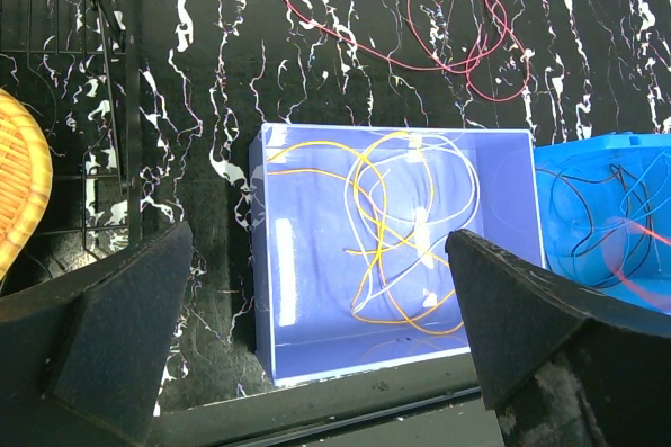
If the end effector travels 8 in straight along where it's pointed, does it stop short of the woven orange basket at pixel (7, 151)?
No.
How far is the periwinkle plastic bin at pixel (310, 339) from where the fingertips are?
9.0 in.
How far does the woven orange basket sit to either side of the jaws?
Left by 7.2 in.
